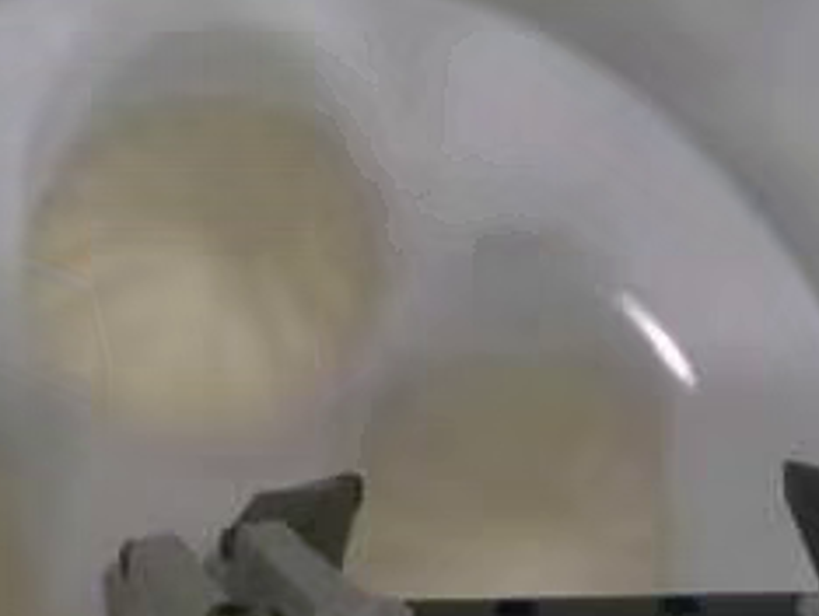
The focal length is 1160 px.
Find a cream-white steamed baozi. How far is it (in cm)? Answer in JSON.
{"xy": [208, 229], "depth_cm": 29.2}
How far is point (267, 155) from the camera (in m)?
0.298
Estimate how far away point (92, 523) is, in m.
0.274
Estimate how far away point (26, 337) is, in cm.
27.7
